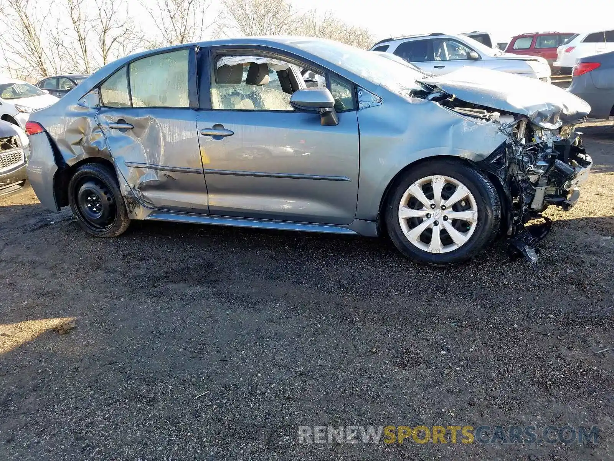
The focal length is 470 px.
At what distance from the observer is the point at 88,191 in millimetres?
4391

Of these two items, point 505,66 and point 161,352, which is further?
point 505,66

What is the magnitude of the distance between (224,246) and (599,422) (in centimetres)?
301

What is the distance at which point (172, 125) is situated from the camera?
3854 mm

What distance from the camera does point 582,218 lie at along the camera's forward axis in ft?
13.4

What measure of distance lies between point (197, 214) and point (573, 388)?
300cm

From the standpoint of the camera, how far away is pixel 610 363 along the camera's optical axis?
2.31 meters

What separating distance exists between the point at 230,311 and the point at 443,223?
62.7 inches

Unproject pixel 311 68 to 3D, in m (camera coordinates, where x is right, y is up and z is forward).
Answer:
(0.03, 1.23, 3.57)

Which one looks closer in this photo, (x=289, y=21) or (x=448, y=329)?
(x=448, y=329)

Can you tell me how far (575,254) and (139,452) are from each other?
312 cm

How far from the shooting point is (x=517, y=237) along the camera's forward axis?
11.0 feet

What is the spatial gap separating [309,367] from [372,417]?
473mm

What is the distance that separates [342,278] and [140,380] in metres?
1.54

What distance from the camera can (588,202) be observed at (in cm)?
448

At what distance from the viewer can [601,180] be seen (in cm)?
521

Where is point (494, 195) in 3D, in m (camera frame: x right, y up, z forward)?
(1.28, 0.24, 3.21)

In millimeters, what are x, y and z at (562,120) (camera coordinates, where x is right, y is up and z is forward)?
(2031, 876, 3742)

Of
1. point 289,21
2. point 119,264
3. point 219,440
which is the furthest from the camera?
point 289,21

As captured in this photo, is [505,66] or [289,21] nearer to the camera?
[505,66]

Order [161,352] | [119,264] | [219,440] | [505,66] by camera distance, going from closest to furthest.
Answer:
[219,440] < [161,352] < [119,264] < [505,66]

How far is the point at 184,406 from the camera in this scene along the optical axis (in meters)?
2.24

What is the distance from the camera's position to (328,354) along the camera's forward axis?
2.56m
